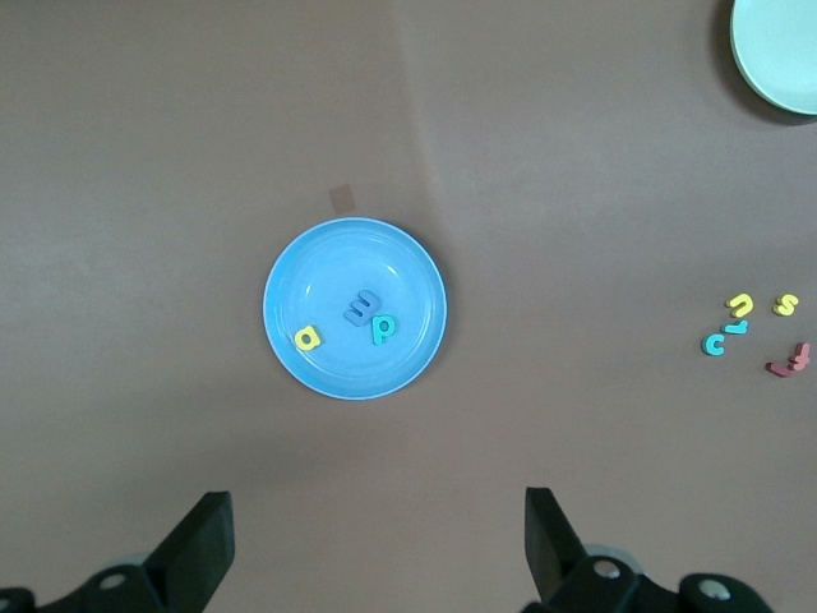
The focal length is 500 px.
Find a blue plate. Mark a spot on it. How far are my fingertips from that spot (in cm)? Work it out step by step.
Where the fingertips would meet: pixel (381, 499), depth ≈ 16.4 cm
Blue plate: pixel (350, 256), depth ≈ 54.8 cm
Ahead = object depth - fingertip depth = 54.8 - 16.4 = 38.4 cm
Right of the fingertips ≈ -5.8 cm
Down from the fingertips ≈ -12.4 cm
Straight-line distance = √(ahead² + right² + down²) = √(38.4² + (-5.8)² + (-12.4)²) = 40.8 cm
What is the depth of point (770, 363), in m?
0.581
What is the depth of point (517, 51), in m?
0.540
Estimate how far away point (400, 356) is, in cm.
55.7
